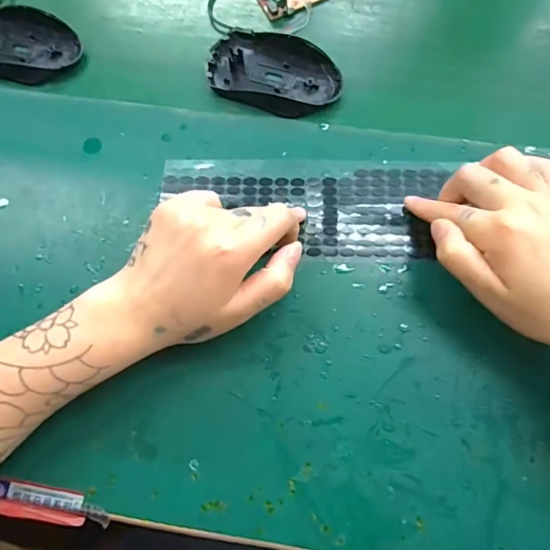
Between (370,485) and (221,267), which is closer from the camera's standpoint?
(221,267)

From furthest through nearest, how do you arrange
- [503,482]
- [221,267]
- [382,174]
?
[382,174]
[503,482]
[221,267]

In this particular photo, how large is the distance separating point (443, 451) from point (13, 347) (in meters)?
0.277

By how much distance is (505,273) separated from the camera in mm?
268

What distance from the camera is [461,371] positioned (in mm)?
318

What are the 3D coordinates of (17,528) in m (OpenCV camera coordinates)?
(-0.267, 0.262, 0.504)

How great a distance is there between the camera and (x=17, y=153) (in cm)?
37.0

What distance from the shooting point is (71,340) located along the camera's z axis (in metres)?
0.280

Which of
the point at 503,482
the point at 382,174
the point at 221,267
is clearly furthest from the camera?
the point at 382,174

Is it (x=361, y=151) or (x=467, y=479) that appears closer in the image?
(x=467, y=479)

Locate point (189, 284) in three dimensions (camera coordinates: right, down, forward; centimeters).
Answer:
(-4.9, 0.5, 27.0)

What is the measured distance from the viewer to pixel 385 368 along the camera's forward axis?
0.323m

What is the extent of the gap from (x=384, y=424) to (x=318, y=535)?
79 mm

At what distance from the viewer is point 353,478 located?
307mm

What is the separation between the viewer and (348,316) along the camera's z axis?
1.092 ft

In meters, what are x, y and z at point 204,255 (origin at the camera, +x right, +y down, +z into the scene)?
(-0.039, -0.012, 0.263)

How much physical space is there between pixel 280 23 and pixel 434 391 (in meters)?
0.335

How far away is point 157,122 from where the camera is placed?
373 millimetres

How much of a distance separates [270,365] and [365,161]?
0.171 m

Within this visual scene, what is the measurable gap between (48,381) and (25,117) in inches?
8.89

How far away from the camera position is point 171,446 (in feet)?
1.042

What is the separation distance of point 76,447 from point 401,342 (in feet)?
0.753
